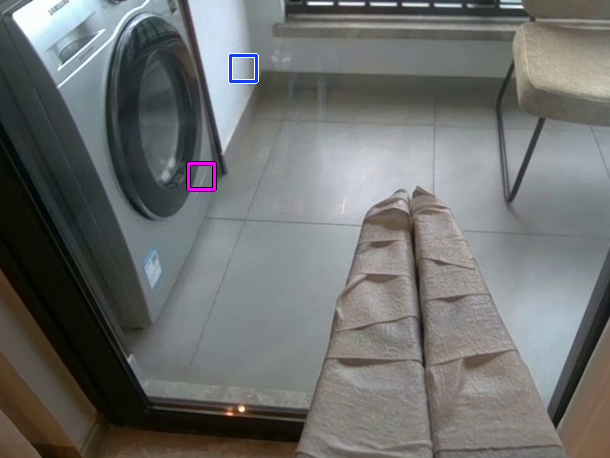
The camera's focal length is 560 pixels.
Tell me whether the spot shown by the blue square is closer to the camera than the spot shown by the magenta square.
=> No
